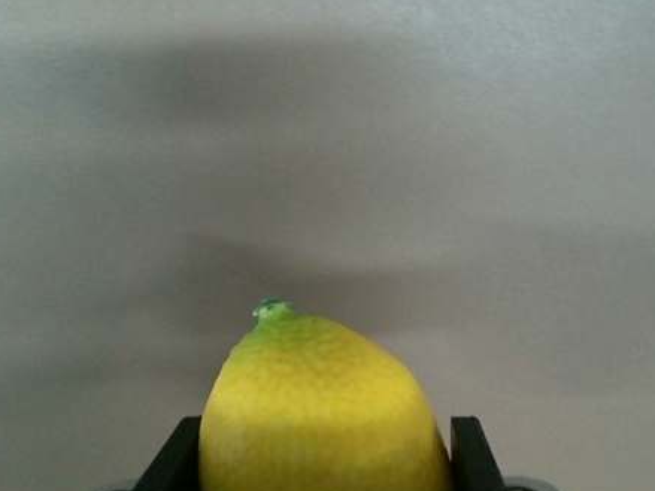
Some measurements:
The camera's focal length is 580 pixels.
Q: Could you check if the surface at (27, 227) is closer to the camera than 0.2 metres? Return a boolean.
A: False
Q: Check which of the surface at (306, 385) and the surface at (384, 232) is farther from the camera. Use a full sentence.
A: Of the surface at (306, 385) and the surface at (384, 232), the one farther from the camera is the surface at (384, 232).
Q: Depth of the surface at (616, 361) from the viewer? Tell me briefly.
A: The surface at (616, 361) is at a depth of 0.252 metres.
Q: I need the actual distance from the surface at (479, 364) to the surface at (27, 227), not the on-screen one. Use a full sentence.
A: The direct distance between the surface at (479, 364) and the surface at (27, 227) works out to 0.205 metres.
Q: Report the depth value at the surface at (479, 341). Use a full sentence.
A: The camera sees the surface at (479, 341) at a depth of 0.253 metres.
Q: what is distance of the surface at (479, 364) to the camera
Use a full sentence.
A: Measured from the camera, the surface at (479, 364) is 0.257 metres away.
